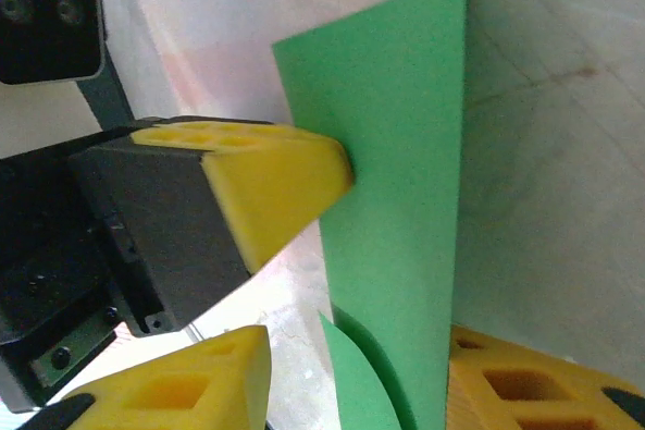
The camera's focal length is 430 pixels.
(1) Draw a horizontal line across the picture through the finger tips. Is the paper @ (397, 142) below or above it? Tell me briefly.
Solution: In the picture, the paper @ (397, 142) is above the finger tips.
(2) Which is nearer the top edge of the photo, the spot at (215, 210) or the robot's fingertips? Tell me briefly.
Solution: The spot at (215, 210) is nearer the top of the photo than the robot's fingertips.
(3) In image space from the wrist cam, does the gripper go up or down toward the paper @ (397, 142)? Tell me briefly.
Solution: Looks like up.
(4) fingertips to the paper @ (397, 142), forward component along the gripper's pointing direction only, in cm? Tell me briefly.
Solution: 3.1 cm along the approach axis.
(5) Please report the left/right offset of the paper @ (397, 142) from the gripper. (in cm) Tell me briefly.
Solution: From here, 1.3 cm right.
